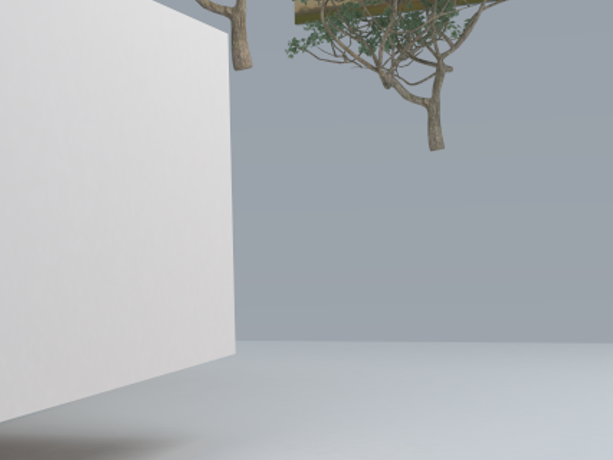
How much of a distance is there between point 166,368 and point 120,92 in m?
1.80

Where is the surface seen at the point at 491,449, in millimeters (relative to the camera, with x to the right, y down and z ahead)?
(1259, 1508, 8895)

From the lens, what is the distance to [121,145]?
24.3ft

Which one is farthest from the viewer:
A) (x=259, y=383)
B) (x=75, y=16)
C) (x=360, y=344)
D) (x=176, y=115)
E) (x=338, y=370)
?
(x=360, y=344)

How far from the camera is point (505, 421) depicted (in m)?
10.2

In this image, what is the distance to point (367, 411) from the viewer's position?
35.5 feet

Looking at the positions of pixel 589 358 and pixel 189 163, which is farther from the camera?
pixel 589 358

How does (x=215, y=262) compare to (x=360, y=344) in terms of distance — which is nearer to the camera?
(x=215, y=262)

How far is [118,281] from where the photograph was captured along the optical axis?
7.32 metres

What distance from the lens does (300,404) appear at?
1132cm

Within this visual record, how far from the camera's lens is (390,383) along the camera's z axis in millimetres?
12905

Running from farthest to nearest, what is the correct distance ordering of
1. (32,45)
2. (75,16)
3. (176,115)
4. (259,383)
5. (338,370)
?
(338,370) > (259,383) > (176,115) > (75,16) > (32,45)

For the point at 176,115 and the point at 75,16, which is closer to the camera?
the point at 75,16

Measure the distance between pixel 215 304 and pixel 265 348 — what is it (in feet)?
27.0

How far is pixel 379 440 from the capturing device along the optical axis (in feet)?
30.5

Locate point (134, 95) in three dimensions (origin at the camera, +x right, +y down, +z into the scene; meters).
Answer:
(-1.04, -0.81, 7.61)

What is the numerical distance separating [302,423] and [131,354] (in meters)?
3.00

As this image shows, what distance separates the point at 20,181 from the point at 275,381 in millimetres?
7277

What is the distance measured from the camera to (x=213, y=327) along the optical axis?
8.90 metres

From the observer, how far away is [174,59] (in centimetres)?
829

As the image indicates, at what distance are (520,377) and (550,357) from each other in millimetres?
2199

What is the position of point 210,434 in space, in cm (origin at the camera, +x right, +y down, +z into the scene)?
(-73, 156, 963)

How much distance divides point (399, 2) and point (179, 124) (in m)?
11.7
